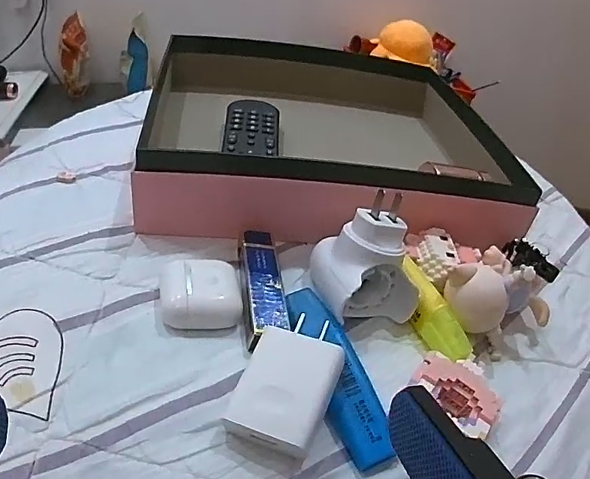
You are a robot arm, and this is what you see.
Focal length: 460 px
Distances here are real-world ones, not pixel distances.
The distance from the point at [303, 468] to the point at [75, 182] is 243 mm.
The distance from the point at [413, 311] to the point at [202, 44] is 324 mm.
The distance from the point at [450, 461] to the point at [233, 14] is 1242 mm.
